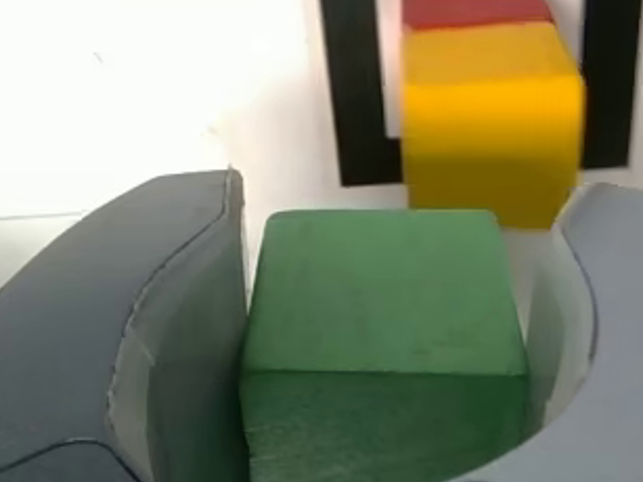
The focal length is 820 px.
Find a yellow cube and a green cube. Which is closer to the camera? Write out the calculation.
Yellow cube: pixel (493, 95), depth ≈ 18.3 cm
Green cube: pixel (386, 367), depth ≈ 11.0 cm
Compare the depths: 11.0 < 18.3
Answer: green cube
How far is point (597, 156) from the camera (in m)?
0.27
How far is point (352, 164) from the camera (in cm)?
28.9
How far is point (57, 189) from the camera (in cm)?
31.4
